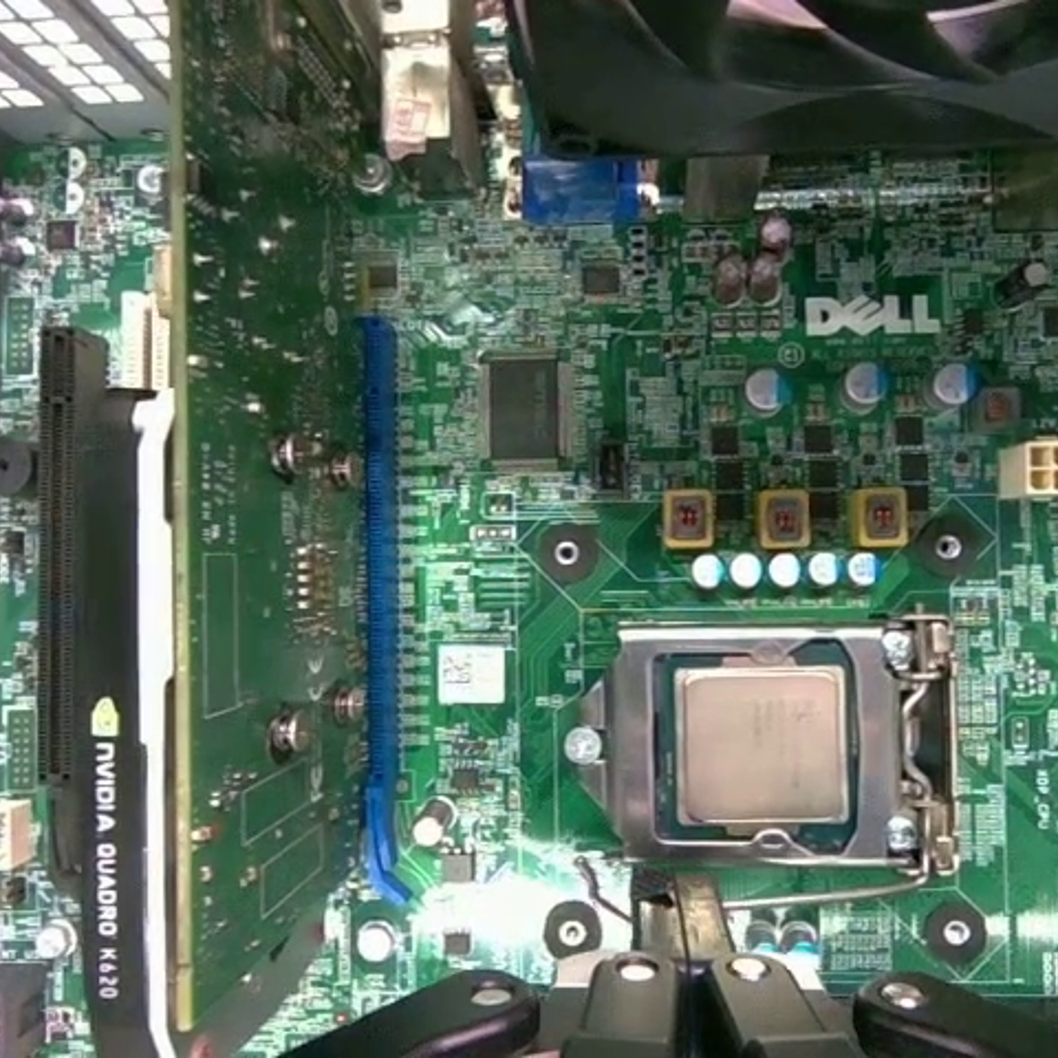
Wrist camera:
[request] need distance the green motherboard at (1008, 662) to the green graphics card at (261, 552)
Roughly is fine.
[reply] Best guess: 138 mm.
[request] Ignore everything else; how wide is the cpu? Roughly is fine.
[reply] Something like 32 mm.
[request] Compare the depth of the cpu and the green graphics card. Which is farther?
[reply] The more distant is the cpu.
